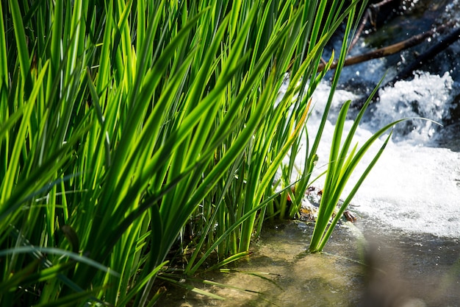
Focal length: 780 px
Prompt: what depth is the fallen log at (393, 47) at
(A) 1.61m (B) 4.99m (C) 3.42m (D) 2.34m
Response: C

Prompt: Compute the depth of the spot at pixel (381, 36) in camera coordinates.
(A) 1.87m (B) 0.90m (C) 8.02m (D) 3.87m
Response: D

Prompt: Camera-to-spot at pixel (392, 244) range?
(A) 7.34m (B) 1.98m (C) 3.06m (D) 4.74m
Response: B

